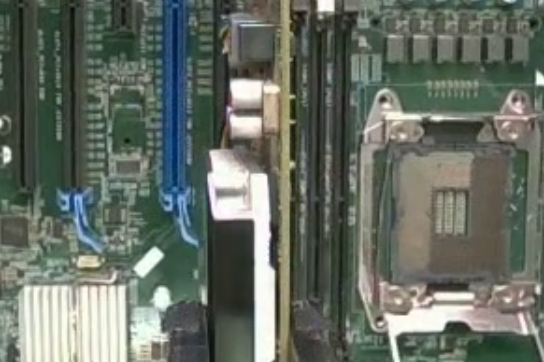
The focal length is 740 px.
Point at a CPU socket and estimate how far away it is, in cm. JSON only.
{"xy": [447, 180], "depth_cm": 30.8}
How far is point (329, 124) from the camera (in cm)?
30.5
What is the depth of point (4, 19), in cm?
29.9
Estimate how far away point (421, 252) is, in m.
0.309
